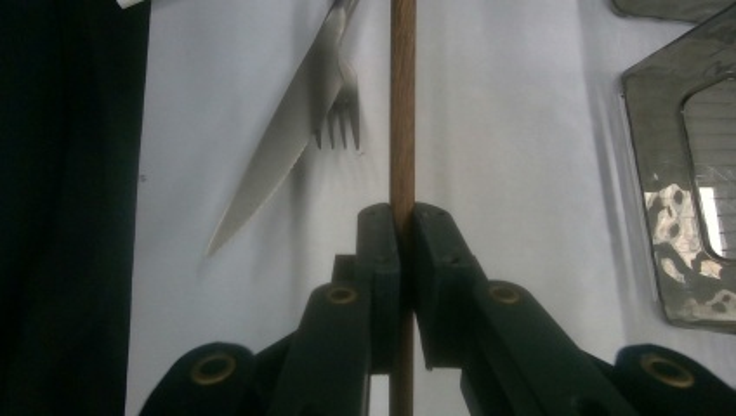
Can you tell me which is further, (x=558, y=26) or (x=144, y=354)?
(x=558, y=26)

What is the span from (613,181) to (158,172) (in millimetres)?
237

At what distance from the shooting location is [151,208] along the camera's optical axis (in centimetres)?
16.3

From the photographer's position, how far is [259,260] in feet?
0.554

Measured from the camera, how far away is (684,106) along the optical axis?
0.614 ft

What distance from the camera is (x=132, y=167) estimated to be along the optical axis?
16.8 cm

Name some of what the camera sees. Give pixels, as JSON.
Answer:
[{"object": "thin brown wooden chopstick", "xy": [401, 104]}]

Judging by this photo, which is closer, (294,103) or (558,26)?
(294,103)

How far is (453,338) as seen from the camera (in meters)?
0.073

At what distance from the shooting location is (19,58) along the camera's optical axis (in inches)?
6.80

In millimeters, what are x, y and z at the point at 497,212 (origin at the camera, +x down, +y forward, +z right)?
(2, 196, 67)

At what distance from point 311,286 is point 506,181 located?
11.4 cm

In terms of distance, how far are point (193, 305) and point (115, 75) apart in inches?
4.47

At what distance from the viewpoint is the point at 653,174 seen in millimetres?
204

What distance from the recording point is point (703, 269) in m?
0.180

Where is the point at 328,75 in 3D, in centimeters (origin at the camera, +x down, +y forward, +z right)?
(-6.1, 17.3, -1.8)

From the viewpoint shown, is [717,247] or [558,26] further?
[558,26]

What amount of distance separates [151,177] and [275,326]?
8.5 cm
